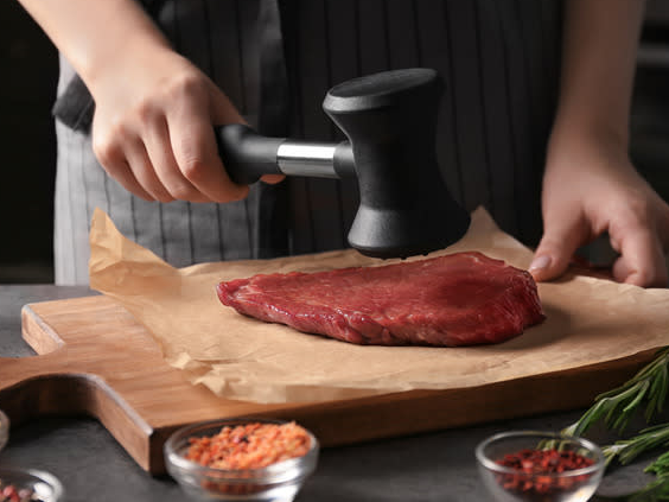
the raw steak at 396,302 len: 0.193 m
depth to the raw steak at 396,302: 0.921 m
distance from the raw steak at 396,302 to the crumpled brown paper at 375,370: 0.076 m
